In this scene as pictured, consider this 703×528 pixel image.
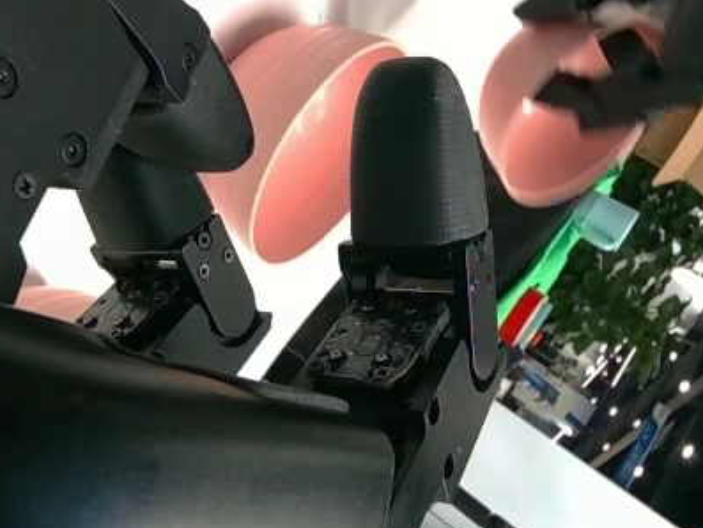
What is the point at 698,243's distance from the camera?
361.1cm

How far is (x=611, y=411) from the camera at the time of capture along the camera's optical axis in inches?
202.63

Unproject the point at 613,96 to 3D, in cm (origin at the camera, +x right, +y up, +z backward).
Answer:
(12.6, 8.1, -32.6)

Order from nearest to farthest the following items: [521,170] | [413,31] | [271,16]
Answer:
1. [271,16]
2. [521,170]
3. [413,31]

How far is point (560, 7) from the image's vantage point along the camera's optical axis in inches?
13.17

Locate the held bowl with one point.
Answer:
(558, 123)

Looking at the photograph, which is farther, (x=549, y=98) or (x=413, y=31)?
(x=413, y=31)

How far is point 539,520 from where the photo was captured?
256.8cm

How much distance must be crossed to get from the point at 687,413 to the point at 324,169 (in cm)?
535.8

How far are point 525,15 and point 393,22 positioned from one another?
0.367 feet

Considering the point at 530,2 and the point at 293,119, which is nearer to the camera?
the point at 293,119

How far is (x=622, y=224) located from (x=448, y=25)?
0.663 meters

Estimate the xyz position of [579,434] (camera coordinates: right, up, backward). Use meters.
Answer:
(1.746, -1.306, -5.211)

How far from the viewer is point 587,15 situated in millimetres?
336

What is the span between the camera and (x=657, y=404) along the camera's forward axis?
5031mm

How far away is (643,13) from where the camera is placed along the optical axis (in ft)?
1.087

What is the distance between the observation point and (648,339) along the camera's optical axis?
3593mm
